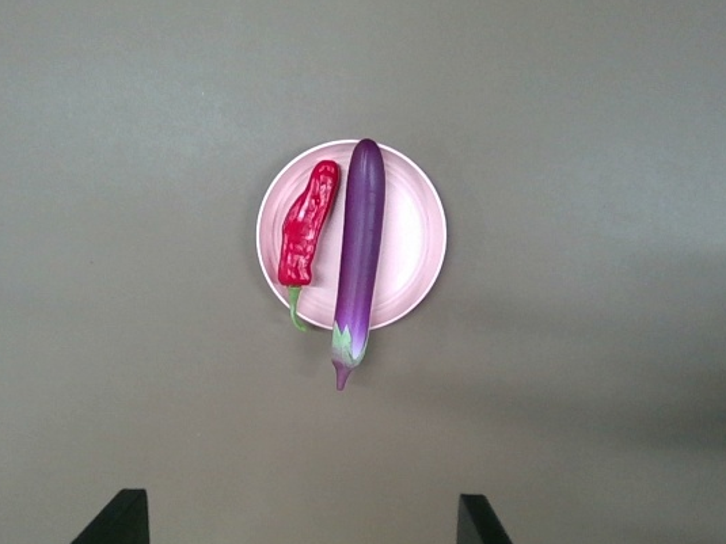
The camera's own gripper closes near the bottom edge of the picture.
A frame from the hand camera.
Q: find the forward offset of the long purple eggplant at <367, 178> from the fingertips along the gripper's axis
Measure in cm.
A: 36.3
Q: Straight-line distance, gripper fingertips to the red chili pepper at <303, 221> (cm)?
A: 41.2
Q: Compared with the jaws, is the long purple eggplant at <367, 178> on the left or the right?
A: right
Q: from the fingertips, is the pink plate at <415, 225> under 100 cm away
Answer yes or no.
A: yes
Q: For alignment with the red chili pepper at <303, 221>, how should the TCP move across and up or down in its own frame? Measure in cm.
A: 2.5 to the left, then 13.5 up
